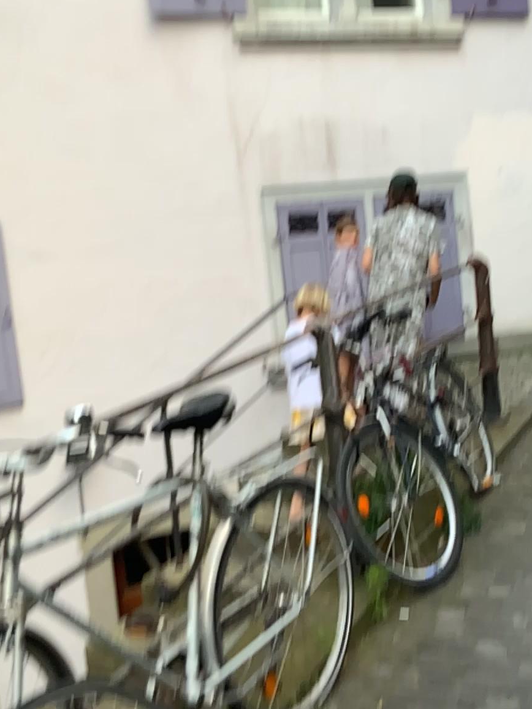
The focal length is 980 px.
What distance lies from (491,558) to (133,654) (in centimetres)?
202

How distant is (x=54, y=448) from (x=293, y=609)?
1142 millimetres

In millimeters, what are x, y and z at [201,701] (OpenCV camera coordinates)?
(-157, 860, 2444)

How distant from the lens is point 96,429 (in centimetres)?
201

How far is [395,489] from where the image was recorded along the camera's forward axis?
12.6 feet

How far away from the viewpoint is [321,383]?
3598 mm

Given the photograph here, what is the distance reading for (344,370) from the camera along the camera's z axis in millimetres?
3684

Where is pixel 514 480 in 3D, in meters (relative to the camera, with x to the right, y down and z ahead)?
(1.21, 0.62, 4.69)

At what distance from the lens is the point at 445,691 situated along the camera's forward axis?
2844 millimetres

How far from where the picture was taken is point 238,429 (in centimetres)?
270

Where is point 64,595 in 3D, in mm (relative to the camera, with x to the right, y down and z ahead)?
(-438, 525, 2166)

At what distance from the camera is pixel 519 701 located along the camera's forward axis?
274cm

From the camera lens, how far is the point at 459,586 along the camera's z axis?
3596mm

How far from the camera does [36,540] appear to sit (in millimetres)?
2069
